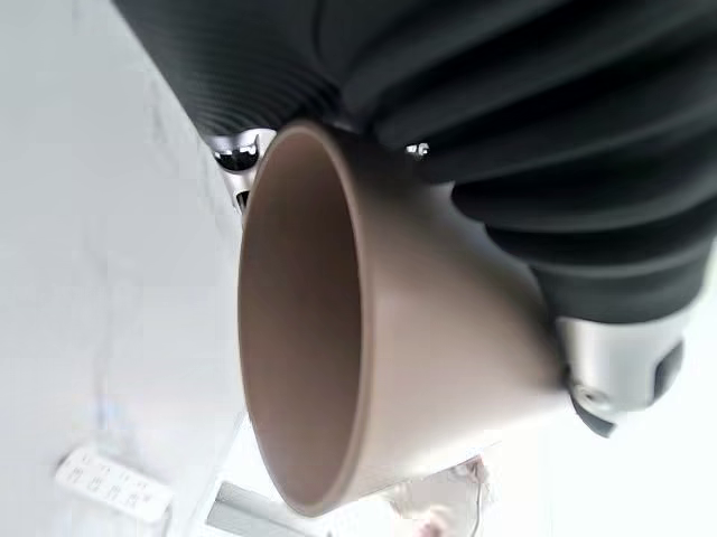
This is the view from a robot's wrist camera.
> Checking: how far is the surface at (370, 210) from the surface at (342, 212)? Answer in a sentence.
As the crow flies, the surface at (370, 210) to the surface at (342, 212) is 57 mm.
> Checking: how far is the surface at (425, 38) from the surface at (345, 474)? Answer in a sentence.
As the crow flies, the surface at (425, 38) to the surface at (345, 474) is 75 mm.
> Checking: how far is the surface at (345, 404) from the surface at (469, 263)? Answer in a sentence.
As the crow flies, the surface at (345, 404) to the surface at (469, 263) is 74 mm.
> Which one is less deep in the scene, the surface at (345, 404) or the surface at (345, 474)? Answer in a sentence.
Of the surface at (345, 404) and the surface at (345, 474), the lower depth value goes to the surface at (345, 474).
